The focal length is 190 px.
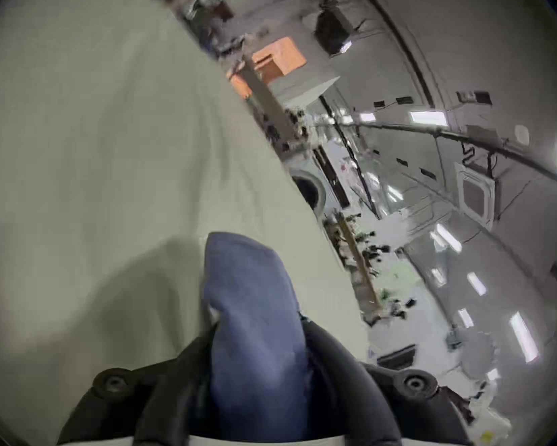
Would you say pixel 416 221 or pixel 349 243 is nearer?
pixel 349 243

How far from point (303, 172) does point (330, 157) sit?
0.245m

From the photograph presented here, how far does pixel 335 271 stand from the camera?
0.852m

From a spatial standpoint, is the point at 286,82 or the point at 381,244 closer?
the point at 286,82

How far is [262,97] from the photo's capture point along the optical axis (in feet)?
4.164

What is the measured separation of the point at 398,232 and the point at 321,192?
20.721 ft

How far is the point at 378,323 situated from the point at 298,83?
22.903 feet

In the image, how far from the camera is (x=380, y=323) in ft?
12.447

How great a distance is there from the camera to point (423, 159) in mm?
6237

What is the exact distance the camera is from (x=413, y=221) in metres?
6.059

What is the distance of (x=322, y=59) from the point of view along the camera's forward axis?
4.500 meters

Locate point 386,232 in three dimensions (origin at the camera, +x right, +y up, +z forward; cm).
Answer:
(393.1, -32.9, 631.1)

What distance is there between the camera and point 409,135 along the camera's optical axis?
20.306 ft

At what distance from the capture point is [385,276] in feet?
16.356

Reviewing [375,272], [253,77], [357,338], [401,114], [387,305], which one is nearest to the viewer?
[357,338]

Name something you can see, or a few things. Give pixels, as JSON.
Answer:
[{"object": "blue cloth", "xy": [251, 300]}]

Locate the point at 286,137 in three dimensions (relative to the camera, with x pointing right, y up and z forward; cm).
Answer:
(7.5, 69.9, 147.4)

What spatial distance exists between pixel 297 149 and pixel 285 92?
5.062 meters
